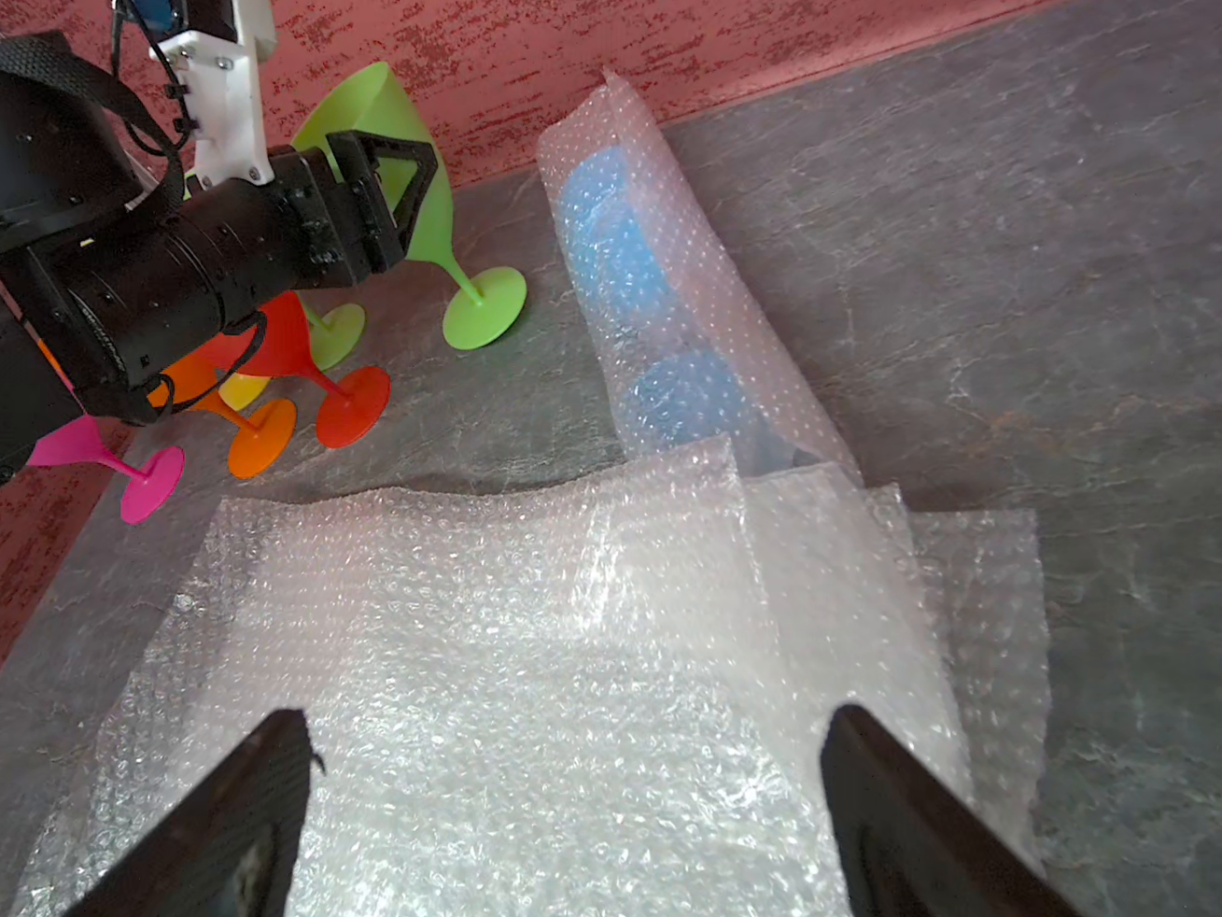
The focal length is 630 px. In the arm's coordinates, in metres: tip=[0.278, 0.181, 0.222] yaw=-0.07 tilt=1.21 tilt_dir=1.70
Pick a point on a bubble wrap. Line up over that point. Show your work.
Bubble wrap: pixel (700, 372)
Going straight down, the gripper lands at: (799, 870)
Offset right in the picture: about 0.006 m, ignoring height (the point only appears left of the landing spot because of the viewpoint)
Offset up in the picture: about 0.169 m
Picture right, in the arm's axes = (cos(yaw), sin(yaw)) = (cos(-0.07), sin(-0.07)) = (0.998, -0.070)
Picture up, in the arm's axes = (-sin(yaw), cos(yaw)) = (0.070, 0.998)
Move = offset right * picture right + offset up * picture up = 0.006 * (0.998, -0.070) + 0.169 * (0.070, 0.998) = (0.018, 0.168) m
Goal = tip + move = (0.278, 0.181) + (0.018, 0.168) = (0.296, 0.349) m
Distance to move = sqrt(0.018^2 + 0.168^2) = 0.169 m
Lined up already (within 0.02 m)? 0.169 >= 0.02, so no
